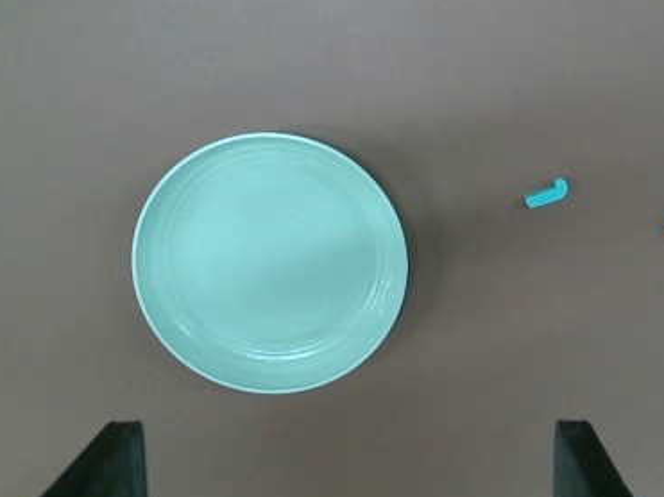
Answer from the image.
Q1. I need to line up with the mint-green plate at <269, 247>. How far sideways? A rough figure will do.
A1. 8 centimetres to the left.

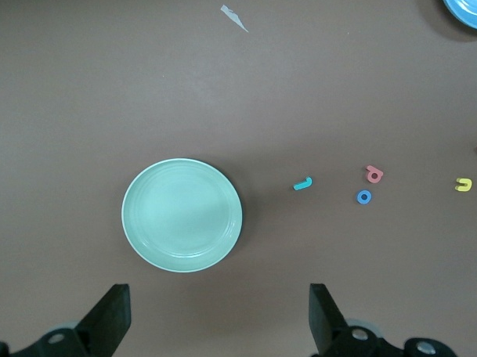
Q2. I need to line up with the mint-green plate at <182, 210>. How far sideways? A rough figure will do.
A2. 9 centimetres to the left.

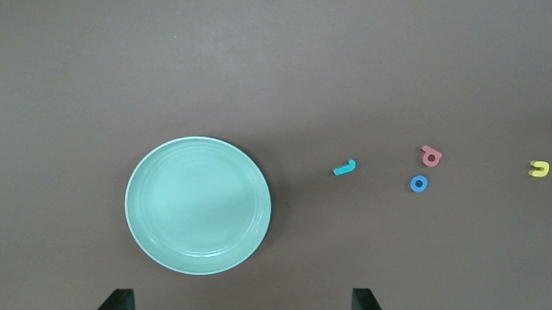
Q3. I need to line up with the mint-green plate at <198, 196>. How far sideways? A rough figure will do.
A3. 9 centimetres to the left.

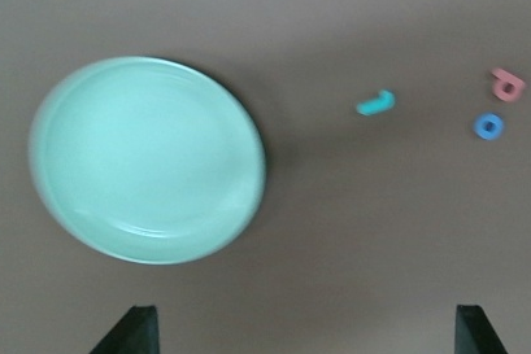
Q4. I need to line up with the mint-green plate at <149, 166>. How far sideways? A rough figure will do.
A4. 17 centimetres to the left.

